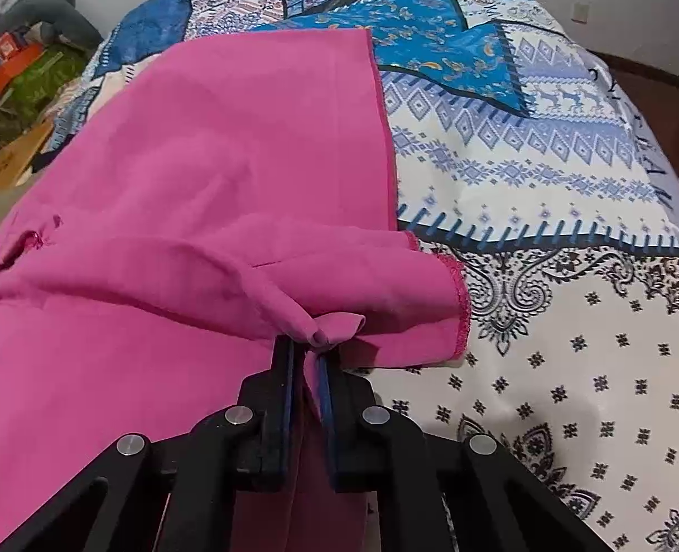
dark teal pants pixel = no dark teal pants visible
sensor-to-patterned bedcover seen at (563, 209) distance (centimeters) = 16.2
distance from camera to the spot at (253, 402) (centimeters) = 8.3
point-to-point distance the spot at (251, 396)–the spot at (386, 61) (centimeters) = 22.6
